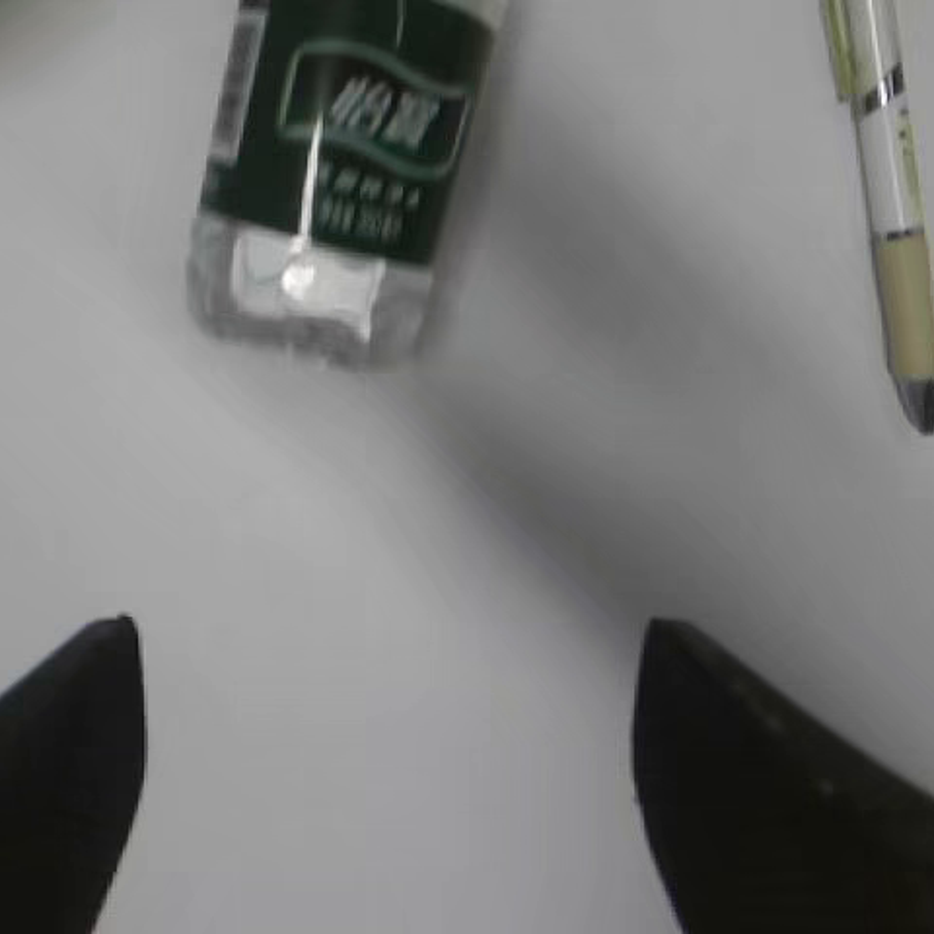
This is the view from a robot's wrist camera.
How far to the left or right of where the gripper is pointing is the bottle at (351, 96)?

Left 0.006 metres

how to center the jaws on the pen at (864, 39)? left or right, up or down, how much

Right 0.117 metres and up 0.081 metres

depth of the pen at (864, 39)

0.234 metres

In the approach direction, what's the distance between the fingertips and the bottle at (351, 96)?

0.107 metres

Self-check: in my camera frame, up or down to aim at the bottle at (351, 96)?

Up

